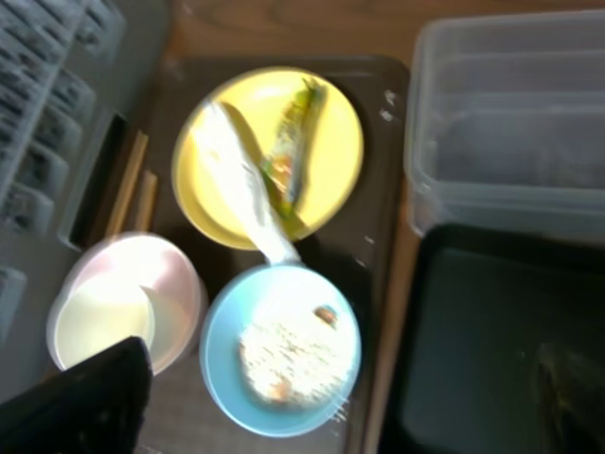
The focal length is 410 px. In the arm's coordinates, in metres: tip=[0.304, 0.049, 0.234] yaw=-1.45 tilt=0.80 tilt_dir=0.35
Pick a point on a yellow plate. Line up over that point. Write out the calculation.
Yellow plate: at (255, 96)
Going straight down, the gripper lands at: (407, 372)
Gap right in the picture ≈ -0.142 m
Gap up in the picture ≈ 0.266 m
Picture right, in the arm's axes = (cos(yaw), sin(yaw)) = (cos(-1.45), sin(-1.45)) = (0.121, -0.993)
Picture up, in the arm's axes = (-sin(yaw), cos(yaw)) = (0.993, 0.121)
Move = gap right × picture right + gap up × picture up = -0.142 × (0.121, -0.993) + 0.266 × (0.993, 0.121) = (0.247, 0.173) m
Target = tip + move = (0.304, 0.049) + (0.247, 0.173) = (0.551, 0.222) m
Distance to move = √(0.247² + 0.173²) = 0.302 m
Lined up already (within 0.02 m)? 0.302 ≥ 0.02, so no
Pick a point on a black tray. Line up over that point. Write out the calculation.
Black tray: at (518, 370)
Going straight down, the gripper lands at: (407, 372)
Gap right in the picture ≈ 0.081 m
Gap up in the picture ≈ 0.003 m
Picture right, in the arm's axes = (cos(yaw), sin(yaw)) = (cos(-1.45), sin(-1.45)) = (0.121, -0.993)
Picture up, in the arm's axes = (-sin(yaw), cos(yaw)) = (0.993, 0.121)
Move = gap right × picture right + gap up × picture up = 0.081 × (0.121, -0.993) + 0.003 × (0.993, 0.121) = (0.013, -0.080) m
Target = tip + move = (0.304, 0.049) + (0.013, -0.080) = (0.317, -0.031) m
Distance to move = √(0.013² + (-0.080)²) = 0.081 m
Lined up already (within 0.02 m)? 0.081 ≥ 0.02, so no
